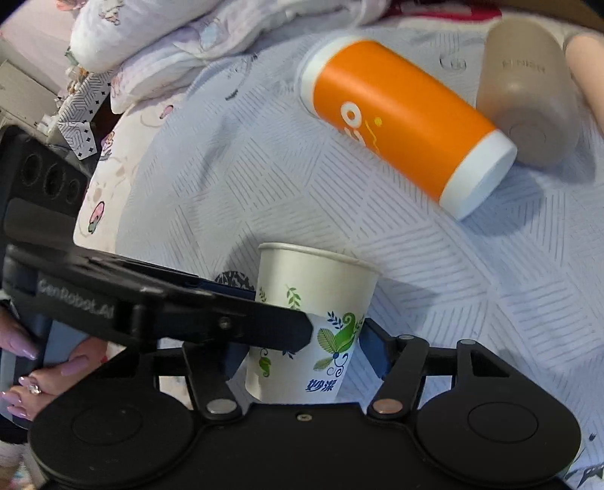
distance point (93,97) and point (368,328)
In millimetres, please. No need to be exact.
1320 millimeters
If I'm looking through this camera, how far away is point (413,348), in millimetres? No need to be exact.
86 millimeters
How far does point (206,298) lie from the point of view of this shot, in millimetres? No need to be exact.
85 millimeters
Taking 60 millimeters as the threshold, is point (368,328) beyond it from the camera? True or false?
true
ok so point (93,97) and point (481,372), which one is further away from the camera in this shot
point (93,97)
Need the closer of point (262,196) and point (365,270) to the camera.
point (365,270)
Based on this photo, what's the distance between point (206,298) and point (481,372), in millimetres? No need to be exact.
94 millimeters
